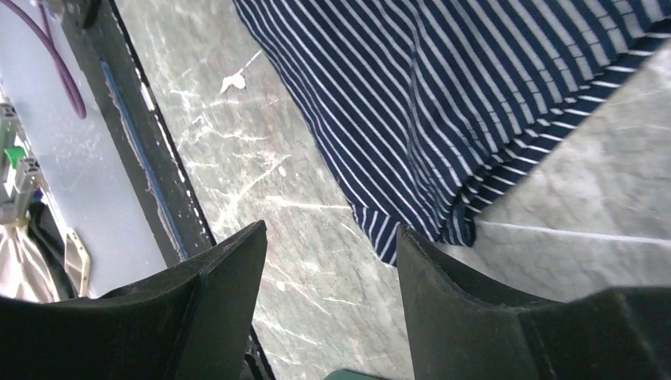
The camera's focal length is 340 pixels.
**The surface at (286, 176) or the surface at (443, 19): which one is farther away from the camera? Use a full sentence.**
Measured from the camera, the farther of the surface at (286, 176) and the surface at (443, 19) is the surface at (286, 176).

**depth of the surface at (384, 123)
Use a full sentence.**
From the lens, the surface at (384, 123) is about 19.2 cm away.

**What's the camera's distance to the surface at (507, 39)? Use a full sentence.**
The estimated depth of the surface at (507, 39) from the camera is 14.9 cm.

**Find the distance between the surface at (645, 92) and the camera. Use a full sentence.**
The picture puts the surface at (645, 92) at a depth of 13.3 cm.

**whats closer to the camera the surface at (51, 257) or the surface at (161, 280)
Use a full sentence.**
Between the surface at (51, 257) and the surface at (161, 280), the one that comes first in depth is the surface at (161, 280).

